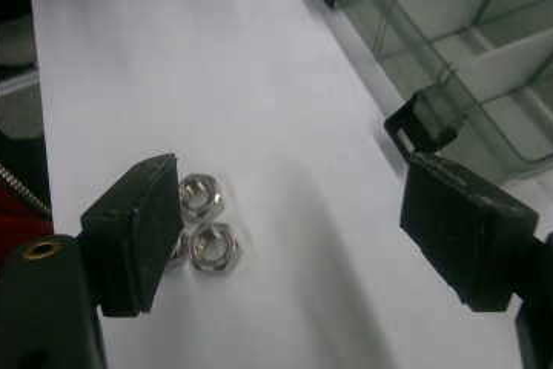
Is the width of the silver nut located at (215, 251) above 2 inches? nope
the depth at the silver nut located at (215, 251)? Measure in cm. Its depth is about 15.4 centimetres.
